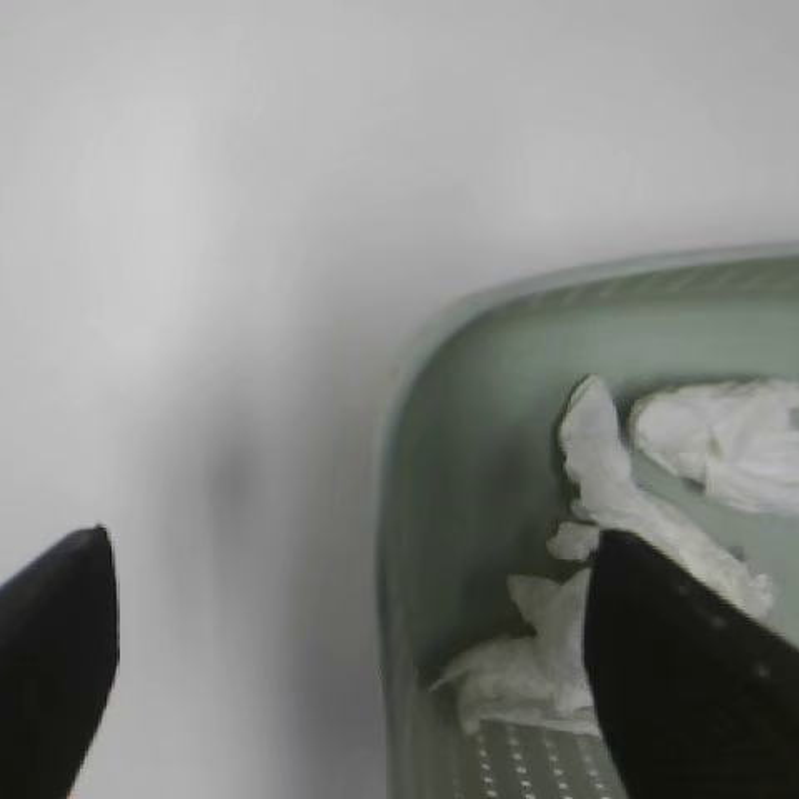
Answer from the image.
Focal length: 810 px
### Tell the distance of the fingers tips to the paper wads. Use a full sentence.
The distance from the fingertips to the paper wads is 6.2 in.

